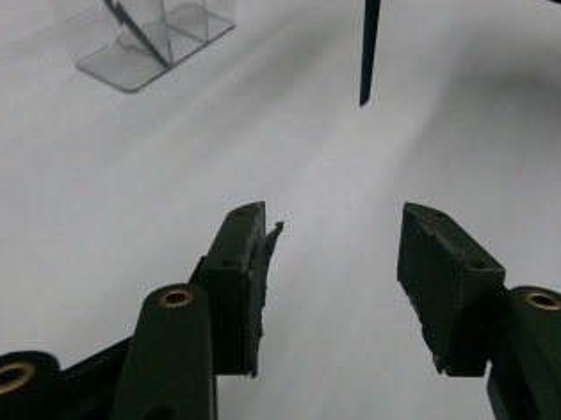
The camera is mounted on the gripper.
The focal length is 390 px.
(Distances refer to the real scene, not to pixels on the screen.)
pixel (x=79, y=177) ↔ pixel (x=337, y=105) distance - 17.8 cm
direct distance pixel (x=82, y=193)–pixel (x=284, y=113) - 13.9 cm
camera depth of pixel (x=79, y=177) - 23.1 cm
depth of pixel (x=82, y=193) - 22.4 cm
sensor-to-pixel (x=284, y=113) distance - 27.5 cm
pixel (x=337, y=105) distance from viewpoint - 28.3 cm
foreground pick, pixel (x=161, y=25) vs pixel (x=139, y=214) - pixel (x=139, y=214)
